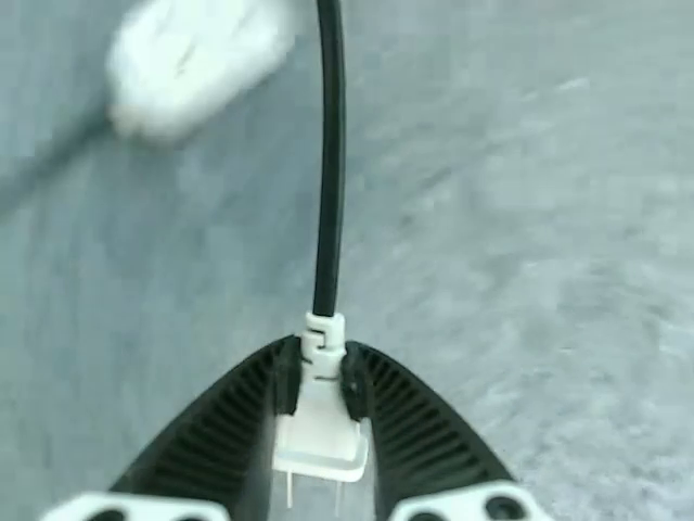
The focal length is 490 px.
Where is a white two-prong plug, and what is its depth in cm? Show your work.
Pixel: (321, 444)
Opposite edges: (318, 477), (335, 315)
Span in pixels = √((335 − 318)² + (477 − 315)²) = 163 px
Real span ≈ 4.2 cm
Depth = focal length × real span ÷ span in pixels = 490 × 4.2 ÷ 163 = 12.6 cm
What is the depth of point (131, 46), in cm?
16.0
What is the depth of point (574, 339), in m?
0.177
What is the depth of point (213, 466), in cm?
8.5
